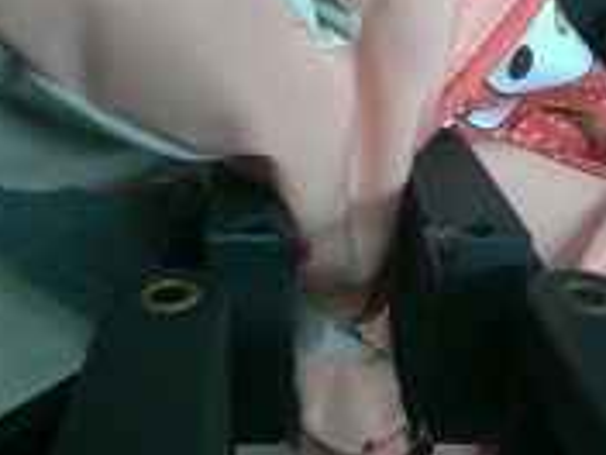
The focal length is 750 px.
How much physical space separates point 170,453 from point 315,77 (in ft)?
0.130

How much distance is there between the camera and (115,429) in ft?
0.181

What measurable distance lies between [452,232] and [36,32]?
0.144 feet

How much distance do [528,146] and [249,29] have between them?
0.178 ft

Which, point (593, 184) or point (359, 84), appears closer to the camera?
point (359, 84)

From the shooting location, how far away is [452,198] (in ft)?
0.260

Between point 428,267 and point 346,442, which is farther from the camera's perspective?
point 346,442

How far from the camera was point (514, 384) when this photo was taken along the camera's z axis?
0.076m

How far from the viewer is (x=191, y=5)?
68 millimetres

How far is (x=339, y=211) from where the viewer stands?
8.5 cm

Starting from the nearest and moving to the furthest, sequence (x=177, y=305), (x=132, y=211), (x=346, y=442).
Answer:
(x=177, y=305)
(x=346, y=442)
(x=132, y=211)

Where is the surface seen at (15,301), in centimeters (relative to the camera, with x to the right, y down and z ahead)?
(-6.5, 1.7, 16.8)

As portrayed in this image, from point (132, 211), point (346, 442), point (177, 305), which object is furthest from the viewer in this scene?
point (132, 211)

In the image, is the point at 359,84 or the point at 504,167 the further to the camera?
the point at 504,167

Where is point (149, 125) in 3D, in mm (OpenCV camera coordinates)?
(-16, -10, 75)

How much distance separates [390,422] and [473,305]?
0.098 feet

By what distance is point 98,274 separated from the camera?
176 millimetres

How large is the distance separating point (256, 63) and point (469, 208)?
2.6 cm

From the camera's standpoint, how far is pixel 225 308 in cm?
6.8

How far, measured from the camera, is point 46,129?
8.0cm

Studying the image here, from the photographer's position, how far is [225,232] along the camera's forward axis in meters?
0.077

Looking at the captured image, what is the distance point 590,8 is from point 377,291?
52 mm

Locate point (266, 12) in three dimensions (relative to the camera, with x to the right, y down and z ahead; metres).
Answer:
(-0.004, -0.021, 0.071)
